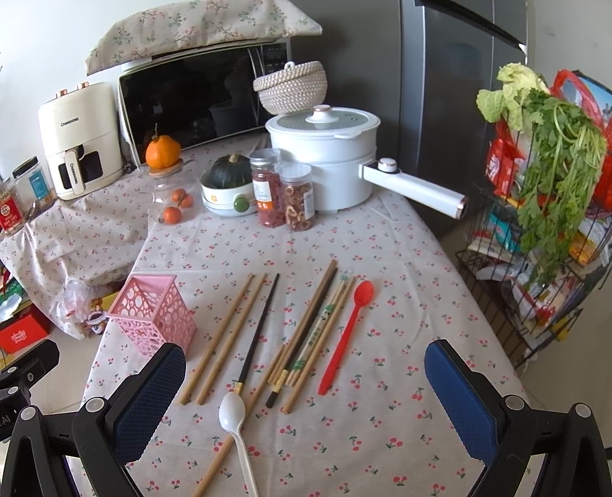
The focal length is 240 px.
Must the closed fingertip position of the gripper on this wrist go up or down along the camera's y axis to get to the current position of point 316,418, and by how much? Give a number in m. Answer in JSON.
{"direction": "down", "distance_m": 0.144}

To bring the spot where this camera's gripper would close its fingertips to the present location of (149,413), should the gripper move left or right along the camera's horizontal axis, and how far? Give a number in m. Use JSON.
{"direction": "left", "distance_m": 0.053}

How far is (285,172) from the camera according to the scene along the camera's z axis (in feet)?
1.614

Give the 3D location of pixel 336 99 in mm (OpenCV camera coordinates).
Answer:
(95, -511, 816)

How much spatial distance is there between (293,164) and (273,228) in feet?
0.441

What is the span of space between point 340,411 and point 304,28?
2.702 feet

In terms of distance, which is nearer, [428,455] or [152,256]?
[428,455]

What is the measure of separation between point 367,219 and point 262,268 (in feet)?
0.789

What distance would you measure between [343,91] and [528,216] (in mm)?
697

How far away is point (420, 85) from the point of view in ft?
1.823

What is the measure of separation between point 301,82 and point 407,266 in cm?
44.0

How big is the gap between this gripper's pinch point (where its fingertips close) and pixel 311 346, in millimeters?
237

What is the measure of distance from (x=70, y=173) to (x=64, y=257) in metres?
0.252

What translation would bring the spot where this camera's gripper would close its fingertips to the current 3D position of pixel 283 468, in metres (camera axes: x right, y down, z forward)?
(-0.026, 0.183, 0.105)

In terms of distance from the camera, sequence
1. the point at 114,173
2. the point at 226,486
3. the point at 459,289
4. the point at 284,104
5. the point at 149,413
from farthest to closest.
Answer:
the point at 114,173 > the point at 284,104 > the point at 459,289 > the point at 226,486 > the point at 149,413

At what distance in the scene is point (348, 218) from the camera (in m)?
0.578

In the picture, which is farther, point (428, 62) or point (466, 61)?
point (466, 61)

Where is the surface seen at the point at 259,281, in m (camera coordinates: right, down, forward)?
(-0.079, 0.039, 0.456)

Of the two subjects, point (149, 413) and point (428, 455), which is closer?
point (149, 413)

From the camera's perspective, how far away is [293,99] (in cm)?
55.7

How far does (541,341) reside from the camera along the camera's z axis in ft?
1.343

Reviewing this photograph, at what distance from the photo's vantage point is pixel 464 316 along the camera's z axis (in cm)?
36.2

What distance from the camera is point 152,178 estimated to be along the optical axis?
554 millimetres

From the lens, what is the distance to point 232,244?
0.533 metres

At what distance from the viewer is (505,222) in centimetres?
44.0

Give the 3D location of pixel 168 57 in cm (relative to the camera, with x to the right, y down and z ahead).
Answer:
(-33.1, -47.3, 48.8)

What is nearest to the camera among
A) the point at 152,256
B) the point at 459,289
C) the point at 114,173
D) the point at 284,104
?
the point at 459,289
